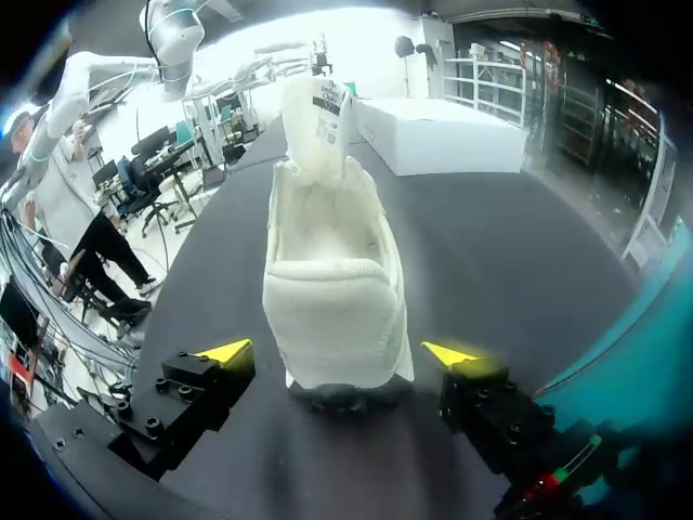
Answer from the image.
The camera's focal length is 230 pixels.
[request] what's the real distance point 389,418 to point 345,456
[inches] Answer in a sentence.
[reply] They're about 1.6 in apart.
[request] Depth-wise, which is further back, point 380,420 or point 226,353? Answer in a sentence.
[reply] That's point 380,420.
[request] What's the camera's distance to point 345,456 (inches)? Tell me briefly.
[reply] 4.4 in or so.
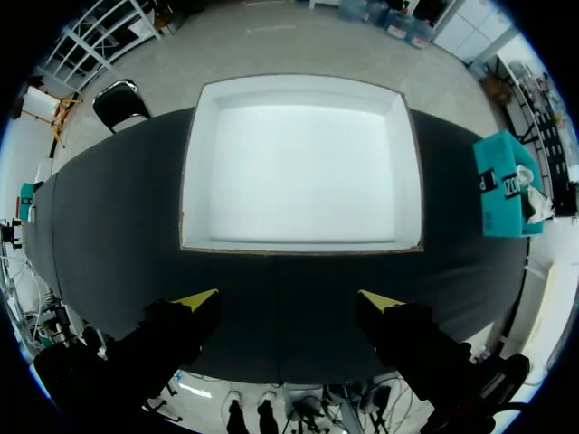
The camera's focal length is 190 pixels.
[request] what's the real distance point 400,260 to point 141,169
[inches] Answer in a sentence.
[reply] They're about 25.0 in apart.
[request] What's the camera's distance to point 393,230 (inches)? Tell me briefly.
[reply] 13.7 in or so.
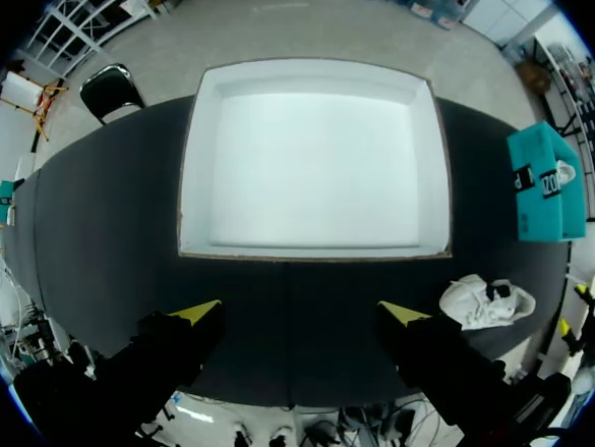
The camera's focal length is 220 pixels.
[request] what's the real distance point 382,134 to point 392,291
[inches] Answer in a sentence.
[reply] They're about 11.3 in apart.
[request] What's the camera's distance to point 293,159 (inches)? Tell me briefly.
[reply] 13.8 in or so.
